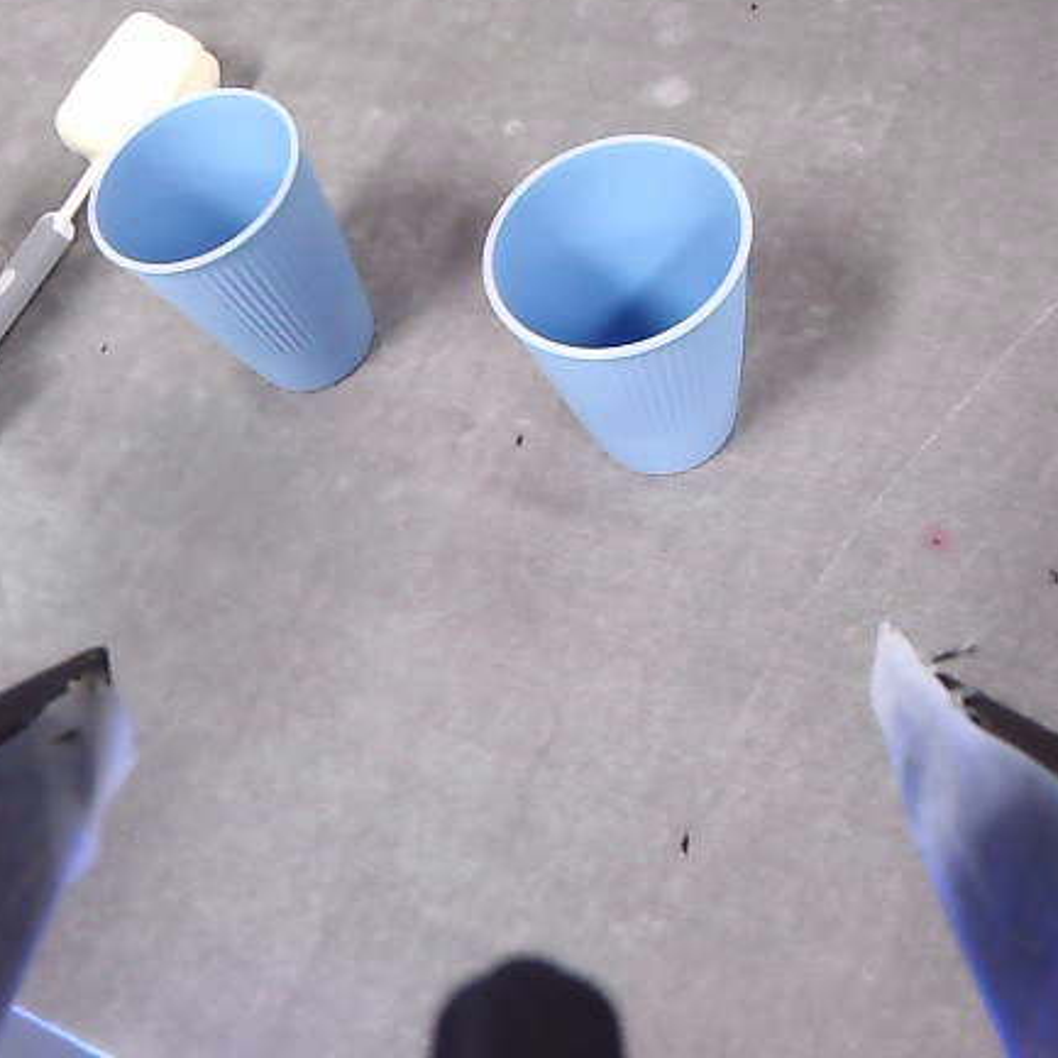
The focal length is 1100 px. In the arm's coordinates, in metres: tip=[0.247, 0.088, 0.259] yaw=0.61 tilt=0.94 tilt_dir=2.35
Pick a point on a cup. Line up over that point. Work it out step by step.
Cup: at (619, 250)
Where the gripper would land: (683, 959)
Error right in the image: about 0.000 m
Error up in the image: about 0.221 m
Image right, in the arm's axes = (cos(yaw), sin(yaw)) = (cos(0.61), sin(0.61)) = (0.820, 0.573)
Image up, in the arm's axes = (-sin(yaw), cos(yaw)) = (-0.573, 0.820)
Move = error right * image right + error up * image up = 0.000 * (0.820, 0.573) + 0.221 * (-0.573, 0.820) = (-0.127, 0.181) m
New position = tip + move = (0.247, 0.088) + (-0.127, 0.181) = (0.120, 0.269) m
Length of the move = sqrt((-0.127)^2 + 0.181^2) = 0.221 m
Lined up before the move (within 0.02 m)? 0.221 >= 0.02, so no
